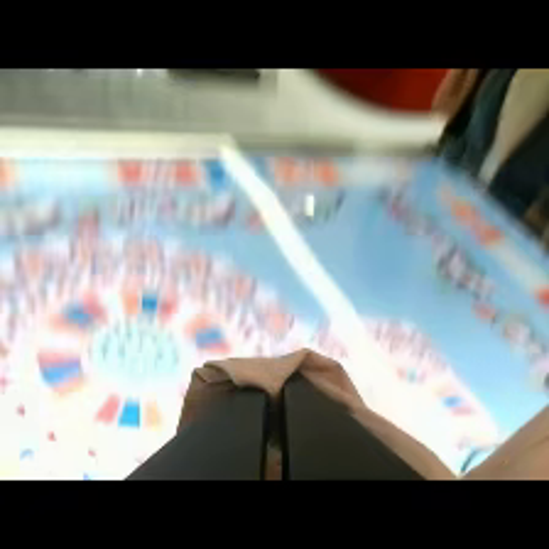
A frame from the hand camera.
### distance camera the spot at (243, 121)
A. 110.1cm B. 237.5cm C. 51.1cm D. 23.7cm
A. 110.1cm

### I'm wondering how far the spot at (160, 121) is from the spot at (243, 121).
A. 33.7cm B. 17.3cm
B. 17.3cm

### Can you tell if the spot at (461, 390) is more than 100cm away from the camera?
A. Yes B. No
B. No

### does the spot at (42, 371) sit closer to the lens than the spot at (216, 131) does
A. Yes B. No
A. Yes

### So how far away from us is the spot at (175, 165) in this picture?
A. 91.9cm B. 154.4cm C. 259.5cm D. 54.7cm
A. 91.9cm

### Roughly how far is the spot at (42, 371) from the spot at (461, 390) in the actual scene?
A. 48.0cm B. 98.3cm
A. 48.0cm

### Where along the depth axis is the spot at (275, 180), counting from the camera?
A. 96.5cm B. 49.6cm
A. 96.5cm

